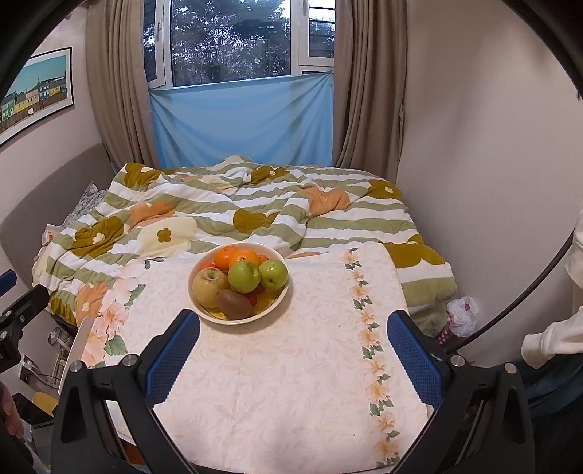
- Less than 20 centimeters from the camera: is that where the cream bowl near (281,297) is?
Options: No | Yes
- No
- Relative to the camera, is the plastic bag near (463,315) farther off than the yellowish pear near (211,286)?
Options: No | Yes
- Yes
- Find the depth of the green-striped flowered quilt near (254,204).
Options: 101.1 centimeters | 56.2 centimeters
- 101.1 centimeters
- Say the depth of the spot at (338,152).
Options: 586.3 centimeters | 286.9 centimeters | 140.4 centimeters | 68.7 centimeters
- 140.4 centimeters
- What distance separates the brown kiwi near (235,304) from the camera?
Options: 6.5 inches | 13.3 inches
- 13.3 inches
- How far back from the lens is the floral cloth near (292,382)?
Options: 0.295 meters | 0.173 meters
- 0.295 meters
